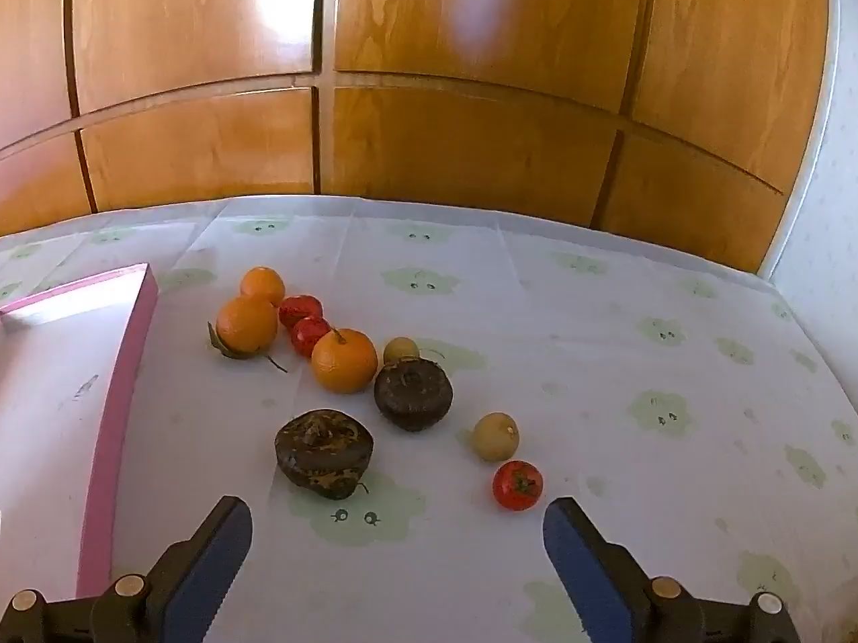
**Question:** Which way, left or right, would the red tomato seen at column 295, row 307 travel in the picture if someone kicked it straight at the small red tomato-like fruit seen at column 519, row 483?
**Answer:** right

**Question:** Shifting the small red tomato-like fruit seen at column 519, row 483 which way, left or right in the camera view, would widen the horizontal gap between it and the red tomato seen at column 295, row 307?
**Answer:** right

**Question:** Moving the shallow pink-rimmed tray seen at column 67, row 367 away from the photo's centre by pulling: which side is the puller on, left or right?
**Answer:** left

